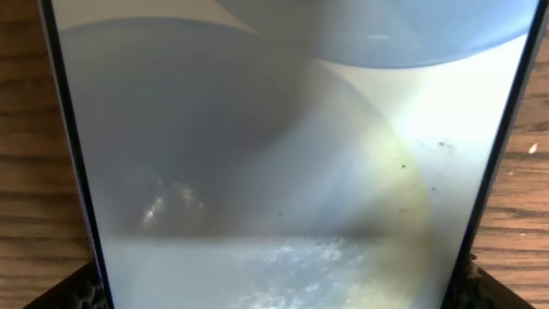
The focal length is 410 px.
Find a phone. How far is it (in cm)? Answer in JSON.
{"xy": [292, 51], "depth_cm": 6.1}
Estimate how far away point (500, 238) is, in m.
0.092
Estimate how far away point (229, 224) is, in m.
0.075
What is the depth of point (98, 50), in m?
0.061
